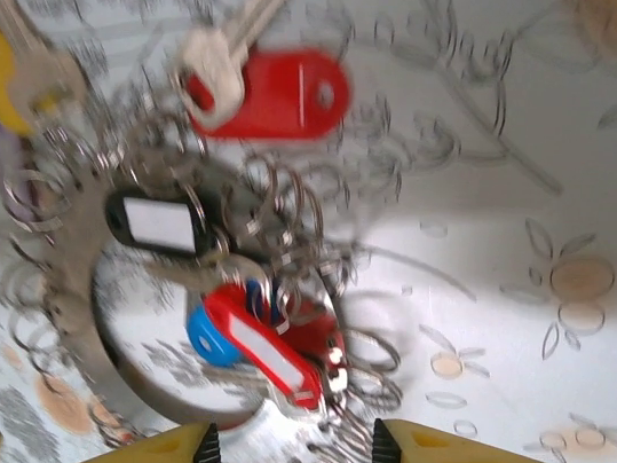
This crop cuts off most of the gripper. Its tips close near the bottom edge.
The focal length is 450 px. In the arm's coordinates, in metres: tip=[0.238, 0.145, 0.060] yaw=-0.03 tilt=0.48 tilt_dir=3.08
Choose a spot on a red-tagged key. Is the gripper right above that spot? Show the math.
Red-tagged key: pixel (299, 88)
Going straight down, the gripper lands at: (372, 326)
Offset right in the image ≈ -0.022 m
Offset up in the image ≈ 0.066 m
Image right, in the arm's axes = (cos(yaw), sin(yaw)) = (cos(-0.03), sin(-0.03)) = (1.000, -0.030)
Image up, in the arm's axes = (-sin(yaw), cos(yaw)) = (0.030, 1.000)
Move = offset right × image right + offset up × image up = -0.022 × (1.000, -0.030) + 0.066 × (0.030, 1.000) = (-0.020, 0.067) m
New position = tip + move = (0.238, 0.145) + (-0.020, 0.067) = (0.218, 0.212) m
Distance to move = √((-0.020)² + 0.067²) = 0.070 m
Lined up (within 0.02 m)? 0.070 ≥ 0.02, so no
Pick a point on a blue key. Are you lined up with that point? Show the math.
Blue key: pixel (210, 343)
Going straight down, the gripper lands at: (372, 326)
Offset right in the image ≈ -0.058 m
Offset up in the image ≈ -0.020 m
Image right, in the arm's axes = (cos(yaw), sin(yaw)) = (cos(-0.03), sin(-0.03)) = (1.000, -0.030)
Image up, in the arm's axes = (-sin(yaw), cos(yaw)) = (0.030, 1.000)
Move = offset right × image right + offset up × image up = -0.058 × (1.000, -0.030) + (-0.020) × (0.030, 1.000) = (-0.059, -0.018) m
New position = tip + move = (0.238, 0.145) + (-0.059, -0.018) = (0.179, 0.127) m
Distance to move = √((-0.059)² + (-0.018)²) = 0.062 m
Lined up (within 0.02 m)? 0.062 ≥ 0.02, so no
